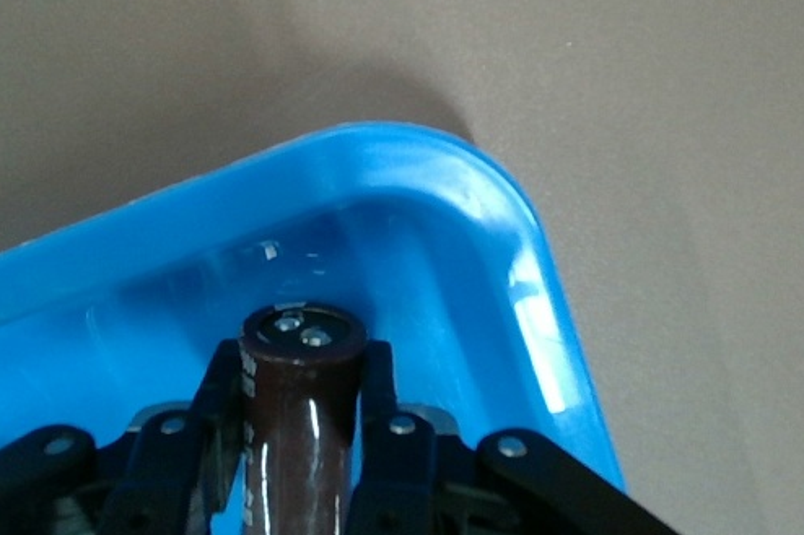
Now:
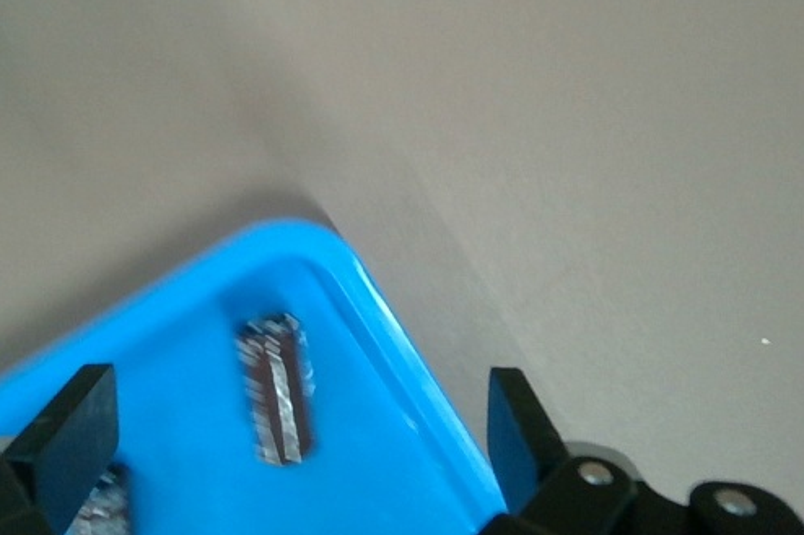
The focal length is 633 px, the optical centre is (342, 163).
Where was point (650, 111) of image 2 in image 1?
out of view
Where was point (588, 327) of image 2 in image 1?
out of view
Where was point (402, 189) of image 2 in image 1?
[682, 123]
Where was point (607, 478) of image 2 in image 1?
on the gripper
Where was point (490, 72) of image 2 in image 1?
out of view
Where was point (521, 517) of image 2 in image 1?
on the gripper
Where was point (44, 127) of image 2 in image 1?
out of view
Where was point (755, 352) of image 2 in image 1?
out of view
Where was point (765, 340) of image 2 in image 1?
out of view
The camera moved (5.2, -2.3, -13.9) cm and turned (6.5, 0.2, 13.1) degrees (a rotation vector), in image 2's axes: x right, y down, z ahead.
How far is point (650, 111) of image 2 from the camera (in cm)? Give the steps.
Match in image 1: out of view, so can't triangulate
Depth ≈ 29.6 cm
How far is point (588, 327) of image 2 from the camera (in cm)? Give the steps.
Match in image 1: out of view, so can't triangulate
Depth ≈ 30.7 cm
